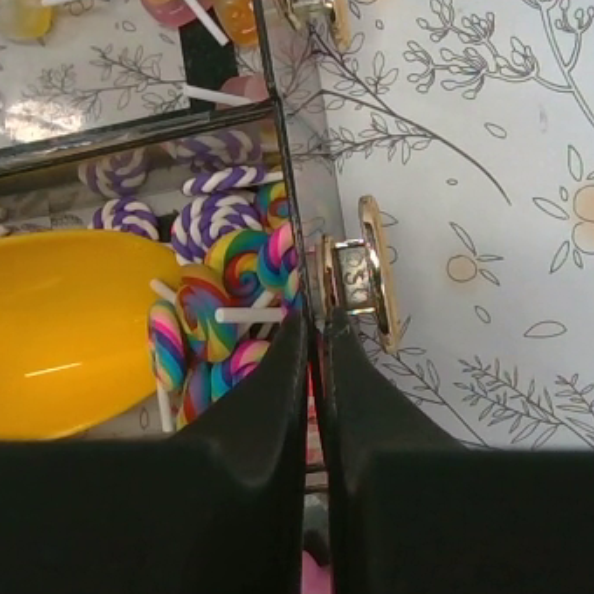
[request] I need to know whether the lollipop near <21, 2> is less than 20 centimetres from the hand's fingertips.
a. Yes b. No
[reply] a
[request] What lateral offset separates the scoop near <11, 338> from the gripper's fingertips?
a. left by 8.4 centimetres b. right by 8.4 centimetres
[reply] a
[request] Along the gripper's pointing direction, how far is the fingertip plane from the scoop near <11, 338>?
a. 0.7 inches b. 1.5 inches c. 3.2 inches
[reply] a
